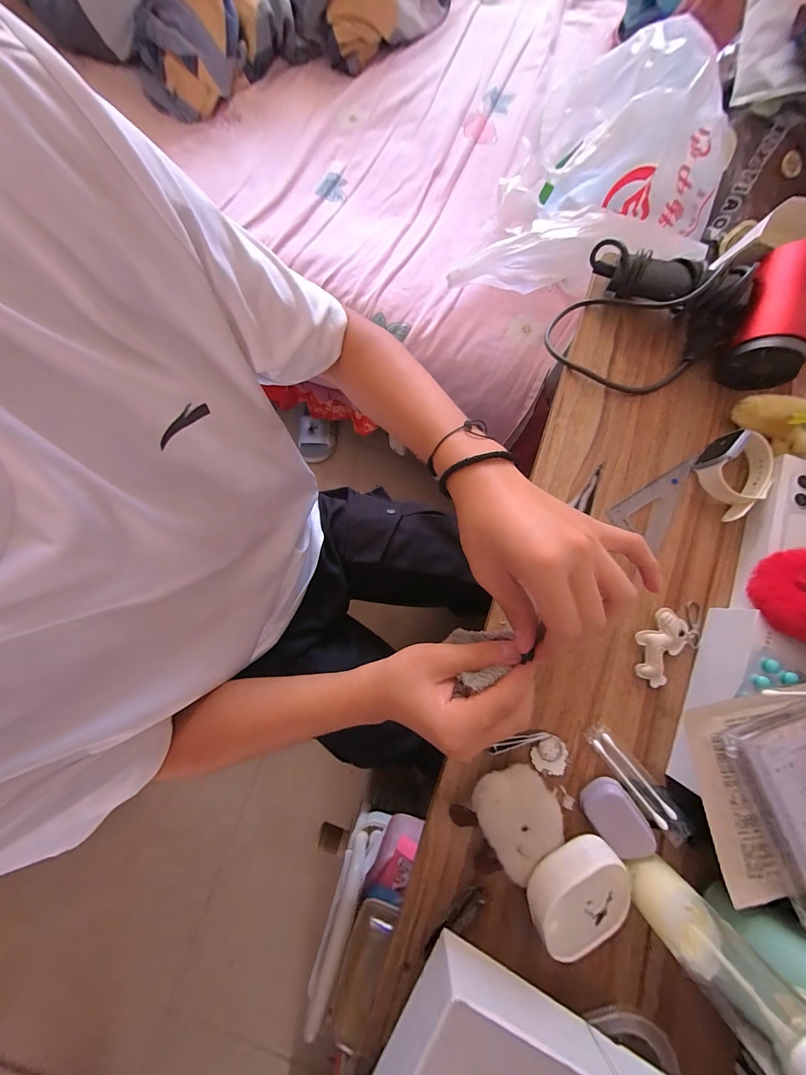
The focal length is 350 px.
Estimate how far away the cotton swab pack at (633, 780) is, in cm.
30.2
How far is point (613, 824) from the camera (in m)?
0.285
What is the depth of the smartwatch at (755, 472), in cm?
34.8
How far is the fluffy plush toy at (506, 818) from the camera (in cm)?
28.7
